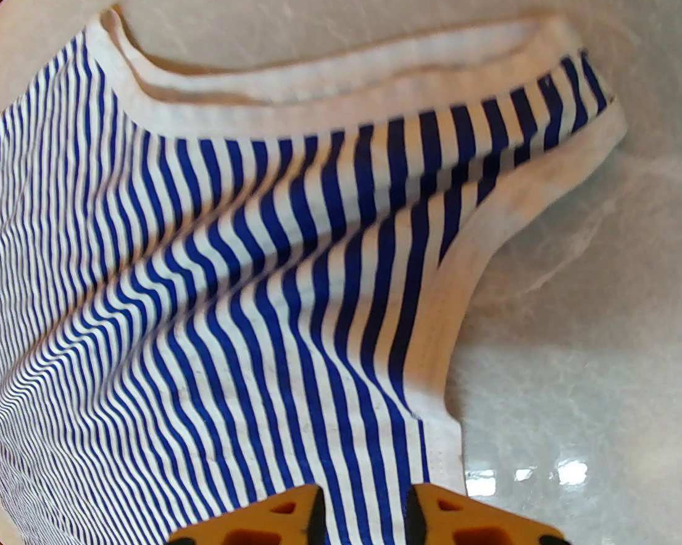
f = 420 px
How far is the spot at pixel (428, 432) from the spot at pixel (515, 500), in inches? Just the number.
=> 2
Is the spot at pixel (144, 128) more in the foreground than the spot at pixel (418, 287)?
=> Nope.
please estimate depth for the spot at pixel (49, 48)
Use inches. Just the number.
=> 6
The spot at pixel (94, 78) vs the spot at pixel (428, 432), which is nearer the lens?
=> spot at pixel (428, 432)
How far away does the spot at pixel (515, 500) sit from the point where this was shot, in inches? Just the number.
=> 5
Where along the depth axis is the spot at pixel (186, 129), counting from the camera, in inches? Just the number.
=> 5
